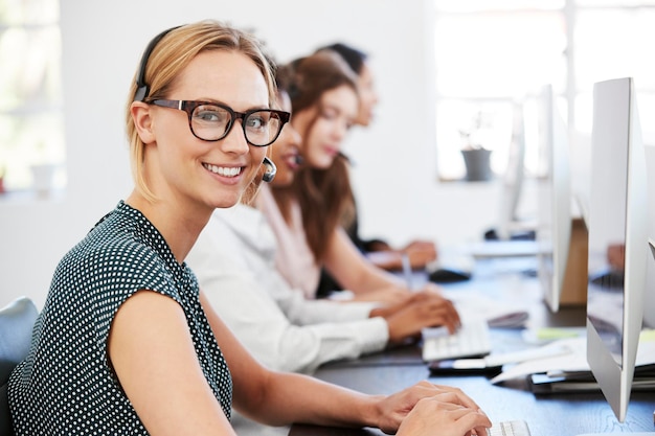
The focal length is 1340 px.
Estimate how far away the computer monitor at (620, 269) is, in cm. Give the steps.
Opposite edges: (627, 76), (618, 421)
Actual size ~ 38.3 cm
Size in the image = sqrt((627 - 618)**2 + (421 - 76)**2) = 345 px
Distance = focal length * actual size / size in the image = 1340 * 38.3 / 345 = 148.8 cm
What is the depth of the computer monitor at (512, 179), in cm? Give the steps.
Opposite edges: (522, 104), (505, 239)
Actual size ~ 34.7 cm
Size in the image = sqrt((522 - 505)**2 + (239 - 104)**2) = 136 px
Distance = focal length * actual size / size in the image = 1340 * 34.7 / 136 = 341.9 cm
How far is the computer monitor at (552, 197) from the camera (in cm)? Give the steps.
Opposite edges: (552, 90), (551, 310)
Actual size ~ 36.2 cm
Size in the image = sqrt((552 - 551)**2 + (310 - 90)**2) = 220 px
Distance = focal length * actual size / size in the image = 1340 * 36.2 / 220 = 220.5 cm
